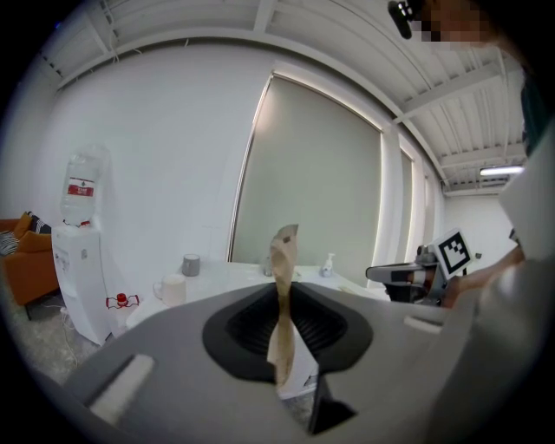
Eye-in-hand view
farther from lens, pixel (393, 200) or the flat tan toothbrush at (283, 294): Pixel (393, 200)
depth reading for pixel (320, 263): 108.0 cm
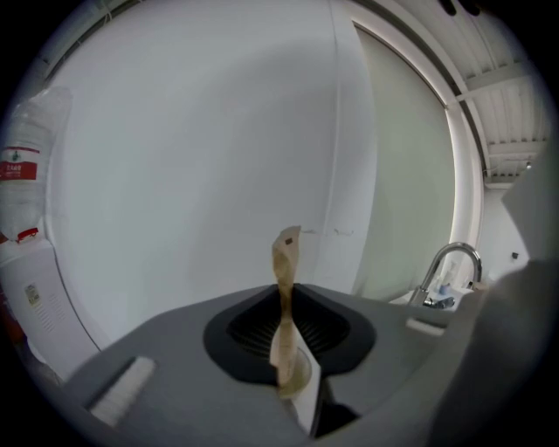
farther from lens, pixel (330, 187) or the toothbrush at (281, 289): Pixel (330, 187)
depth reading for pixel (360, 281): 24.1 cm
